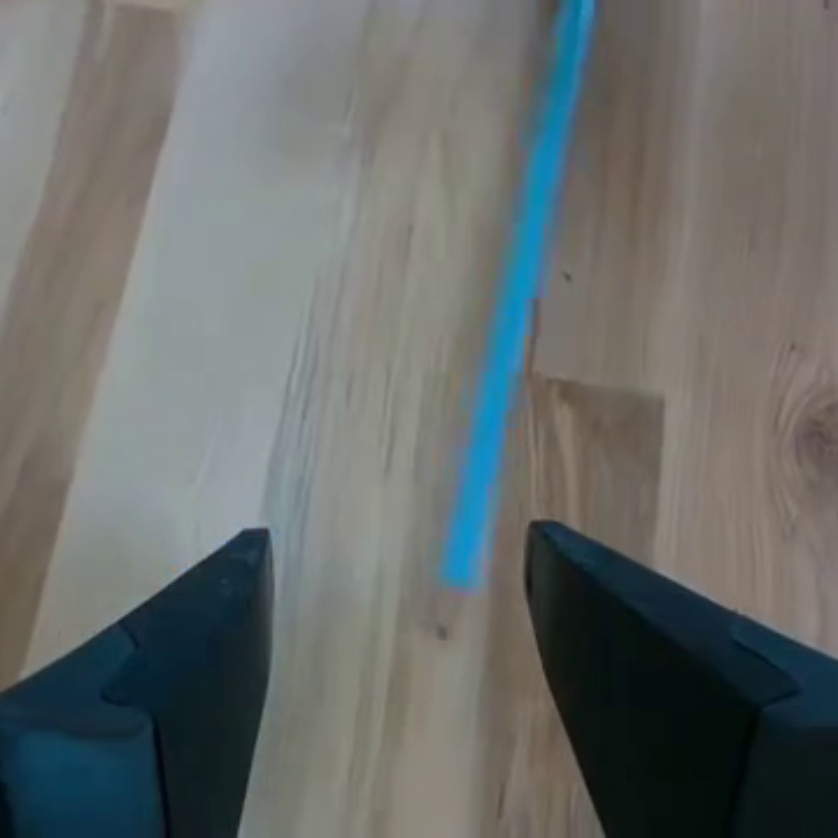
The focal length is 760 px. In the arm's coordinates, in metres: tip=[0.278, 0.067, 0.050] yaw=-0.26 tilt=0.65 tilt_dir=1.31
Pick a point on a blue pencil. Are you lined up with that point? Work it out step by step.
Blue pencil: pixel (466, 548)
Spot straight below the gripper: (376, 593)
Offset right in the picture ~ 0.020 m
Offset up in the picture ~ 0.010 m
Picture right, in the arm's axes = (cos(yaw), sin(yaw)) = (cos(-0.26), sin(-0.26)) = (0.966, -0.257)
Picture up, in the arm's axes = (-sin(yaw), cos(yaw)) = (0.257, 0.966)
Move = offset right * picture right + offset up * picture up = 0.020 * (0.966, -0.257) + 0.010 * (0.257, 0.966) = (0.022, 0.005) m
Goal = tip + move = (0.278, 0.067) + (0.022, 0.005) = (0.300, 0.072) m
Length of the move = sqrt(0.022**2 + 0.005**2) = 0.023 m
Lined up (within 0.02 m)? 0.023 >= 0.02, so no
